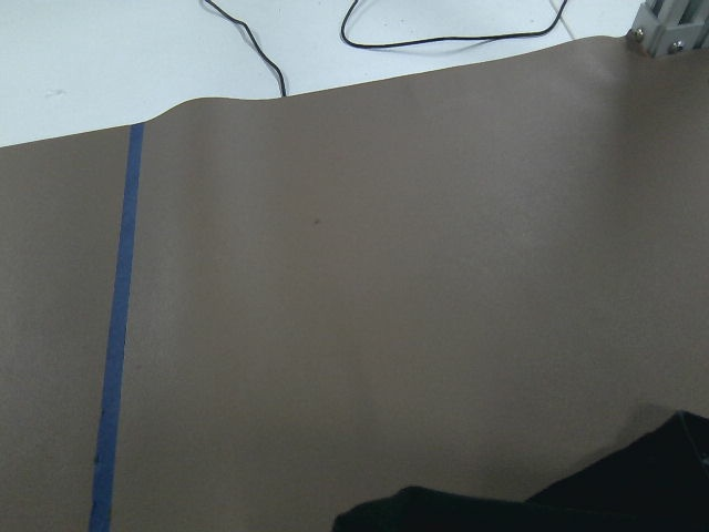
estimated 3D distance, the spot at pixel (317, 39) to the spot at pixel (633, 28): 332 mm
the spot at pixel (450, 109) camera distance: 358 mm
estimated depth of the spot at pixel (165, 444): 258 mm
